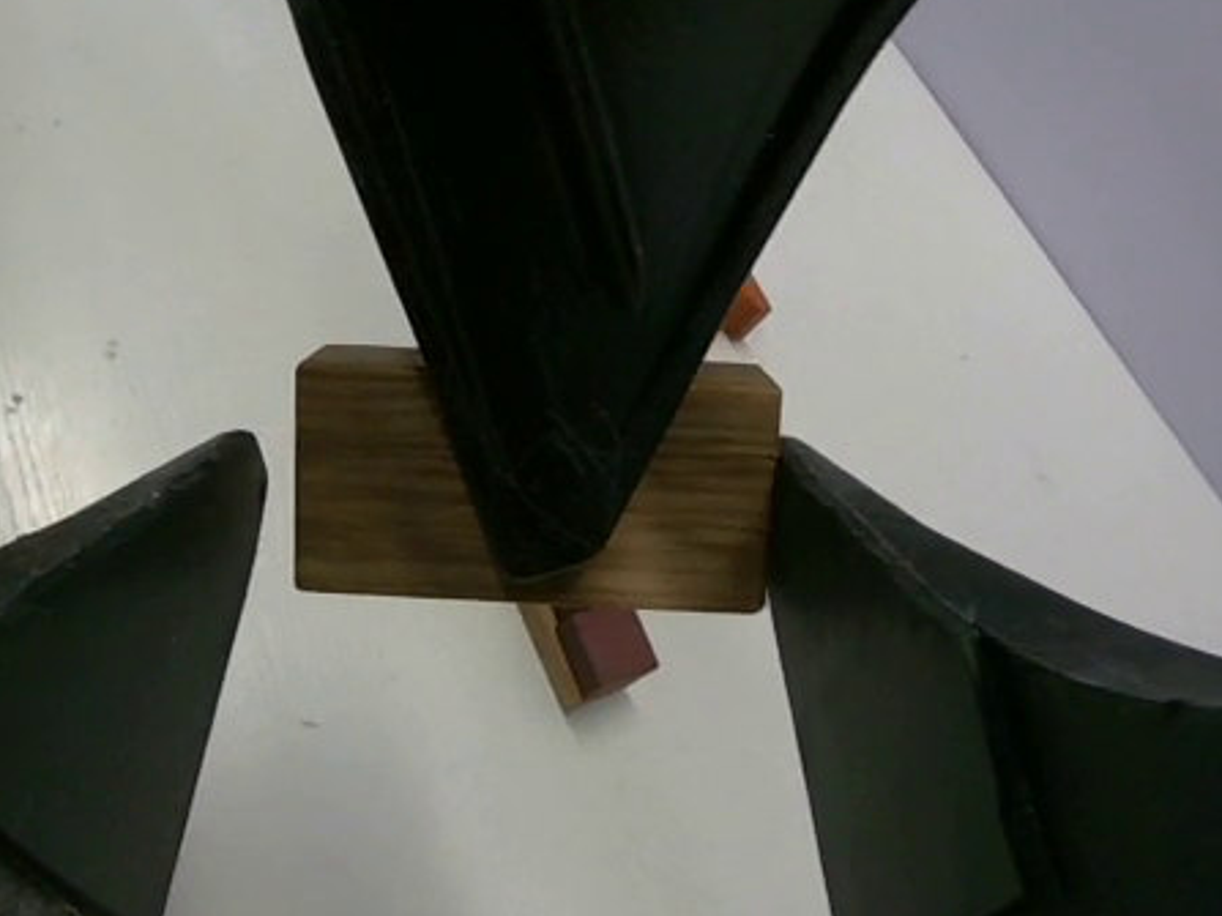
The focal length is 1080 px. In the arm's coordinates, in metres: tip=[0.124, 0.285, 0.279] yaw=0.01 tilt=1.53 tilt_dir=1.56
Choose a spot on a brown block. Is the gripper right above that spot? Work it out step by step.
Brown block: at (386, 515)
Spot straight below the gripper: (504, 461)
Offset right in the image ≈ -0.016 m
Offset up in the image ≈ -0.013 m
Image right, in the arm's axes = (cos(yaw), sin(yaw)) = (cos(0.01), sin(0.01)) = (1.000, 0.010)
Image up, in the arm's axes = (-sin(yaw), cos(yaw)) = (-0.010, 1.000)
Move = offset right · image right + offset up · image up = -0.016 · (1.000, 0.010) + (-0.013) · (-0.010, 1.000) = (-0.016, -0.013) m
Goal = tip + move = (0.124, 0.285) + (-0.016, -0.013) = (0.108, 0.272) m
Distance to move = √((-0.016)² + (-0.013)²) = 0.021 m
Lined up (within 0.02 m)? 0.021 ≥ 0.02, so no
